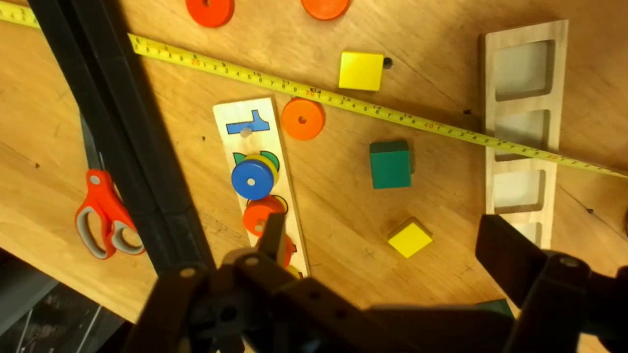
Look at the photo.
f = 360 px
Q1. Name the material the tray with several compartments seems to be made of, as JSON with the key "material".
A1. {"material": "wood"}

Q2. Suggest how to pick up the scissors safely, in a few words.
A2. Grip the handles, not the blades.

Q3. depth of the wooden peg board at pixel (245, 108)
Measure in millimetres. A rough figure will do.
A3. roughly 307 mm

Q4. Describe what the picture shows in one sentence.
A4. A wooden tabletop seen from above holds colored blocks and discs, a peg board with a number on it, a compartment tray, scissors and a stretched-out yellow measuring tape, with black gripper parts along the bottom.

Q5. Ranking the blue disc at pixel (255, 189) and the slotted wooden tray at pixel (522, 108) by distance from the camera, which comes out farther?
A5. the blue disc

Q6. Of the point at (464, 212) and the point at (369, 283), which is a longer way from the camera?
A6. the point at (369, 283)

